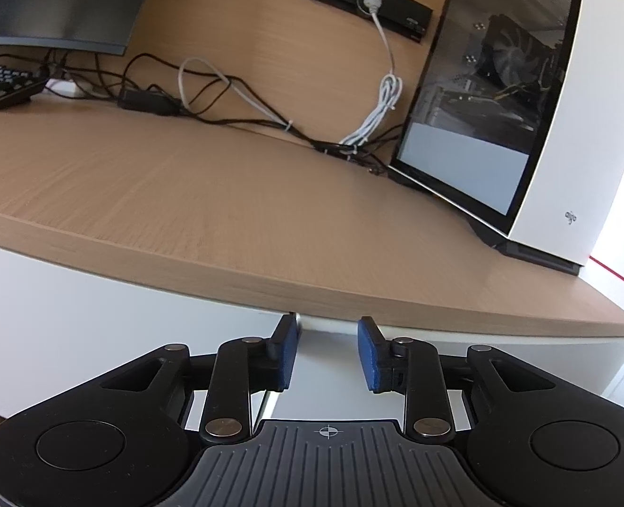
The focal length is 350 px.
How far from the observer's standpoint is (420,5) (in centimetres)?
57.4

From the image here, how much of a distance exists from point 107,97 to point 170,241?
55.6cm

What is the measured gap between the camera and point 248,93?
24.42 inches

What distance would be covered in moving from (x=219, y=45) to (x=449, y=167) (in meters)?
0.477

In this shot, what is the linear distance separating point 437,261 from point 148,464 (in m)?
0.236

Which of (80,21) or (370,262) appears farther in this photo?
(80,21)

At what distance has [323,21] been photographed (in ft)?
1.900

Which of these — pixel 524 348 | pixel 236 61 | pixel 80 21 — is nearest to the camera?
pixel 524 348

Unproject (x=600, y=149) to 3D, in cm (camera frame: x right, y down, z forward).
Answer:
(37.6, -13.5, 33.2)

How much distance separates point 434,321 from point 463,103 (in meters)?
0.438

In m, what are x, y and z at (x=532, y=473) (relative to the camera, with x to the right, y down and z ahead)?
(0.037, 0.039, 0.043)

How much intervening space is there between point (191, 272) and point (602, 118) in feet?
1.598

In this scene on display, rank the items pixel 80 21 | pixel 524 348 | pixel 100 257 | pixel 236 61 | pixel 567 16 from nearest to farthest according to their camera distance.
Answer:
1. pixel 100 257
2. pixel 524 348
3. pixel 567 16
4. pixel 80 21
5. pixel 236 61

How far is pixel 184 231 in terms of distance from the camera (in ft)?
0.535

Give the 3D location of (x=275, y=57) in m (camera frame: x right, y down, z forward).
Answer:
(-0.074, -0.373, 0.600)

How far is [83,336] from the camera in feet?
0.478

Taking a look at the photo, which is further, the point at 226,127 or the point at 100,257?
the point at 226,127

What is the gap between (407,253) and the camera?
0.790 feet

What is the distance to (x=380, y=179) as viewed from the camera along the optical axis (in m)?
0.592

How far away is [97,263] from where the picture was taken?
13.1 centimetres

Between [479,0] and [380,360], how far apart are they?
64.7cm

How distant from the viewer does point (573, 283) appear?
1.184 ft

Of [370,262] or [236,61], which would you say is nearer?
[370,262]
